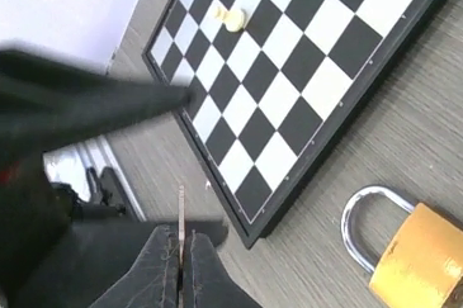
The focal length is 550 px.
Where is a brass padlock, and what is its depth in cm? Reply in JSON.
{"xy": [428, 266], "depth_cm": 32.2}
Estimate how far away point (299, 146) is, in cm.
42.0
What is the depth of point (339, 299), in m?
0.39
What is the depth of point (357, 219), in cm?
39.0
